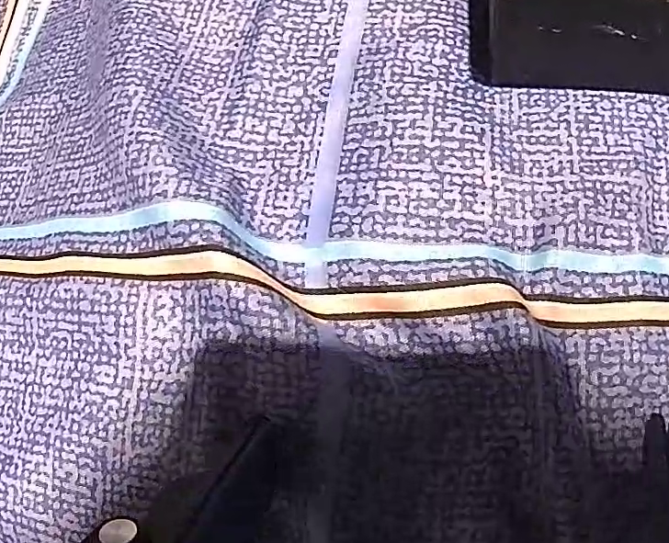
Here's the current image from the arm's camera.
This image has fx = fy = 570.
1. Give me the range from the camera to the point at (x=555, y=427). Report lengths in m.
0.118 metres
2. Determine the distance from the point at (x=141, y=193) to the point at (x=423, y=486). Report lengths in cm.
10.7 centimetres
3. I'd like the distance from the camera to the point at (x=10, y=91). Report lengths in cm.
19.1 centimetres
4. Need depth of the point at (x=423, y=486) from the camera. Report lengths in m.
0.118 metres
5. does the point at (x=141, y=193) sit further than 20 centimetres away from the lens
No
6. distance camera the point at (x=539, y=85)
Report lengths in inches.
5.9 inches
